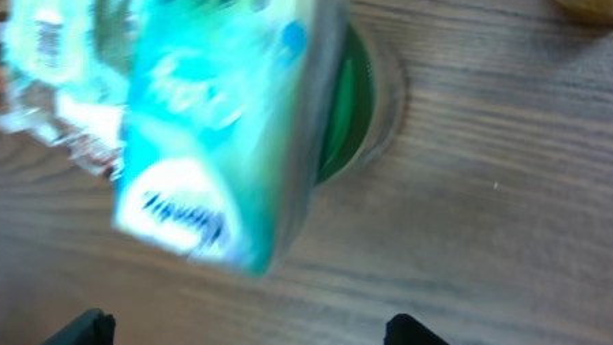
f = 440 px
Compared to the point at (239, 217), how much farther from the lens is the point at (44, 250)? -> 0.196 m.
Camera-to-point at (61, 259) range? -> 0.297 m.
Is the point at (537, 190) nearer than 0.4 m to the camera or not? -> Yes.
Compute the depth of the point at (145, 169) in camera coordinates. -> 0.113 m.
Find the distance between the point at (232, 172) and the camera. -> 0.105 m.
